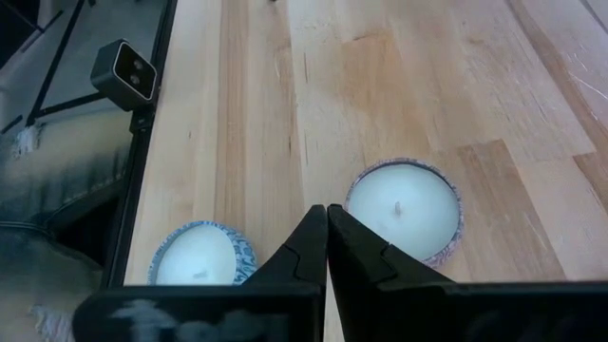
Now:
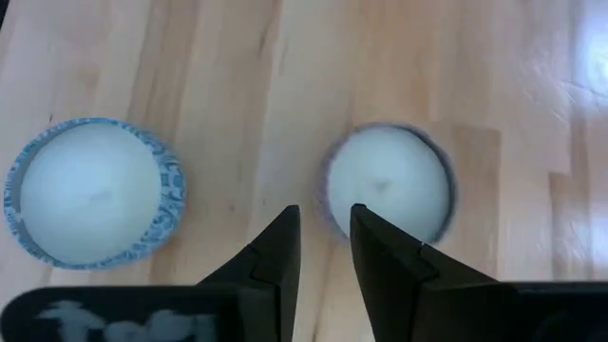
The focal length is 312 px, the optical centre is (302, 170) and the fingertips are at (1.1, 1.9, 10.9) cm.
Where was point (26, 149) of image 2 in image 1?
[156, 253]
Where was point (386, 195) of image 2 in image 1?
[402, 219]
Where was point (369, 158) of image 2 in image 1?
[378, 193]
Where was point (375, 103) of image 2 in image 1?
[381, 155]
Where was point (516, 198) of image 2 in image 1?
[545, 187]
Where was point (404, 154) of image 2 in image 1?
[409, 182]
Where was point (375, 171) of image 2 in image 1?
[387, 201]
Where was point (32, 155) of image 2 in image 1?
[161, 256]
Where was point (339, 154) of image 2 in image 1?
[352, 195]
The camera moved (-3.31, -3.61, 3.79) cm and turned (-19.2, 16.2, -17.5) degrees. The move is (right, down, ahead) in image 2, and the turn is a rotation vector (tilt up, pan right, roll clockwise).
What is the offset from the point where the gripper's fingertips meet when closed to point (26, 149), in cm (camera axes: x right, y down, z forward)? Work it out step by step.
Same point in image 1: (156, 253)
Lens distortion: small
Corrected for the turn = (156, 253) rotated by (19.2, -16.2, 17.5) degrees = (25, 81)
Parallax in y = 81 − 149 = -68 px
Pixels from centre = 81 − 170 = -89 px
Depth = (focal length × move down − pixels from centre × move ahead) ÷ parallax = (312 × (-3.61) − (-89) × 3.79) ÷ (-68) = (-1126.32 − (-337.31)) ÷ (-68) = -789.01 ÷ (-68) = 11.6 cm
Right of the camera ≈ -10.5 cm
Down from the camera ≈ -0.8 cm
From the fingertips = (right, down, depth) − fingertips = (-10.5, -0.8, 11.6) − (1.1, 1.9, 10.9) = (-11.6, -2.7, 0.7) cm
Would the fingertips close on that exact spot? no
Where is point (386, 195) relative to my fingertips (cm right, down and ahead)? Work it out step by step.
Same point in image 1: (402, 219)
Lens distortion: small
Corrected for the turn = (402, 219) rotated by (19.2, -16.2, 17.5) degrees = (308, 128)
Parallax in x = 308 − 386 = -78 px
Pixels from centre = 308 − 302 = 6 px
Depth = (focal length × move right − pixels from centre × move ahead) ÷ parallax = (312 × (-3.31) − 6 × 3.79) ÷ (-78) = (-1032.72 − 22.74) ÷ (-78) = -1055.46 ÷ (-78) = 13.5 cm
Right of the camera = (x − centre x) × depth ÷ focal length = (386 − 302) × 13.5 ÷ 312 = 3.6 cm
Down from the camera = (y − centre y) × depth ÷ focal length = (195 − 170) × 13.5 ÷ 312 = 1.1 cm
From the fingertips = (right, down, depth) − fingertips = (3.6, 1.1, 13.5) − (1.1, 1.9, 10.9) = (2.5, -0.8, 2.6) cm
Would the fingertips close on that exact spot? no
